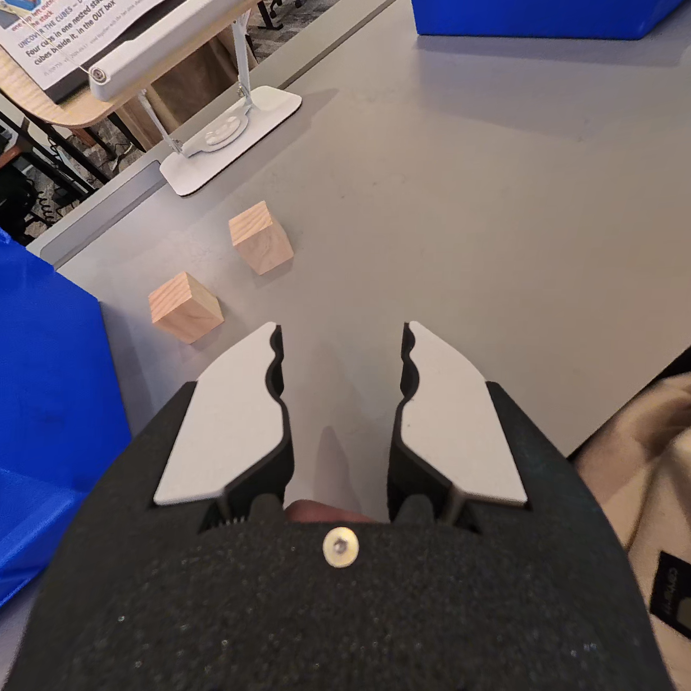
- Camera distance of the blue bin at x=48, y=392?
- ~19.2 cm
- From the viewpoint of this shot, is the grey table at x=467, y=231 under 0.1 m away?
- No
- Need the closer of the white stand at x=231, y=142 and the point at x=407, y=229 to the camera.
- The point at x=407, y=229
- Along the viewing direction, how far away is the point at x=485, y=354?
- ~17.2 cm
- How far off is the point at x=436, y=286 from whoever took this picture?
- ~20.4 cm
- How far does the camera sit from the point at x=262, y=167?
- ~37.0 cm
